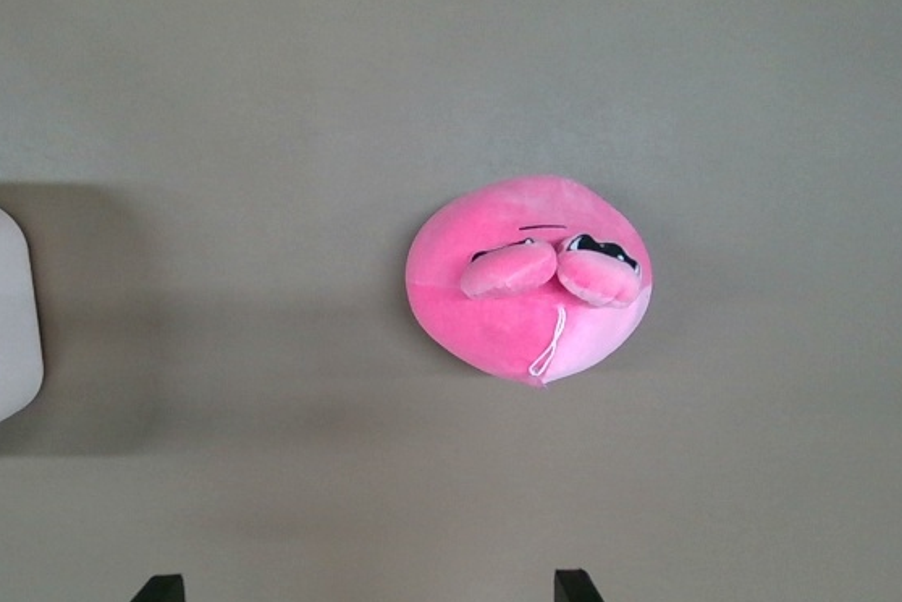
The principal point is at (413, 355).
Query: Where would the toy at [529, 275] be in the camera's coordinate system (x right, y down, z forward)? Give x, y, z in cm.
Result: (7.0, -4.8, 38.0)
